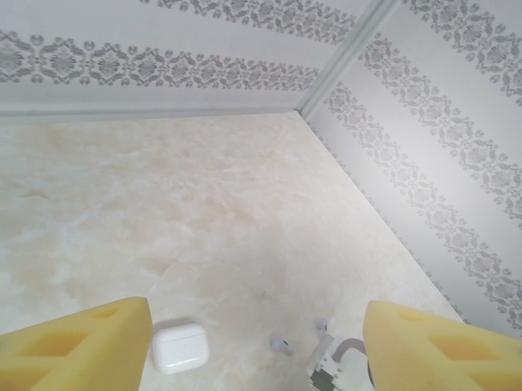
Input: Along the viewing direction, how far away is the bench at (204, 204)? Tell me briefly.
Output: Its depth is about 0.486m.
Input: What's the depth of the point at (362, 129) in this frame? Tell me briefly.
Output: Its depth is about 0.765m.
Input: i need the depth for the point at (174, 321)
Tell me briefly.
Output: Depth: 0.365m.
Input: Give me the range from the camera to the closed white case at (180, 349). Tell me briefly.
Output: About 0.332m.
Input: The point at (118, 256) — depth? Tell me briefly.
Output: Roughly 0.378m.
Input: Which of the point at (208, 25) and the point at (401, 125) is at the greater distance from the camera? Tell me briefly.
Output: The point at (401, 125), it's more distant.
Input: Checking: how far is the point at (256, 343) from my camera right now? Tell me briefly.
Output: 0.395m from the camera.
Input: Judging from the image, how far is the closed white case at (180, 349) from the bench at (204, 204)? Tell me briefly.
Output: About 0.214m, straight-line.
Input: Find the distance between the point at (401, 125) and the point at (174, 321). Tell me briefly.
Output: They're about 0.609m apart.
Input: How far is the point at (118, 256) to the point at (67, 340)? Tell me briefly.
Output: Somewhere around 0.334m.
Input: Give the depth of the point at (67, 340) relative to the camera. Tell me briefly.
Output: 0.069m.
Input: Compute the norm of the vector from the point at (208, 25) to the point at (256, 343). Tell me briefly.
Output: Looks like 0.470m.
